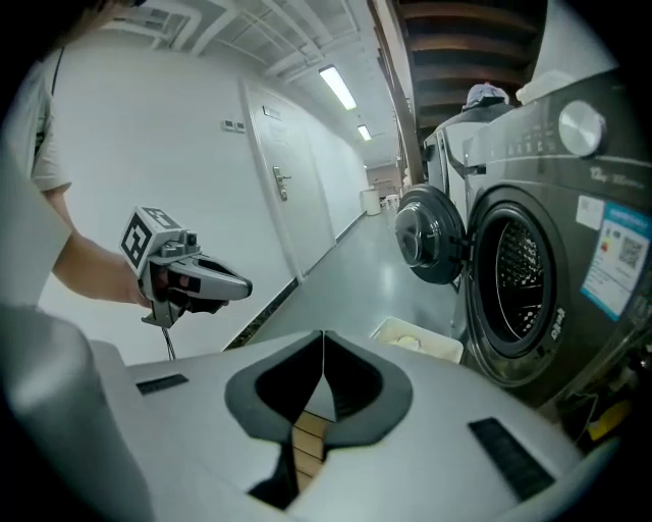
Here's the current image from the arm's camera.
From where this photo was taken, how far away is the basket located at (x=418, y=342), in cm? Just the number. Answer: 54.5
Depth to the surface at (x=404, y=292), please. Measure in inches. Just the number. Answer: 41.8
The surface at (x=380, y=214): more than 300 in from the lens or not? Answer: Nope
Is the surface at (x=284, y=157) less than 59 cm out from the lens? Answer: Nope
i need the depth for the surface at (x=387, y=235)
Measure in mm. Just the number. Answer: 2377
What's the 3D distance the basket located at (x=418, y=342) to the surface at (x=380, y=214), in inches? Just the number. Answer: 161.4
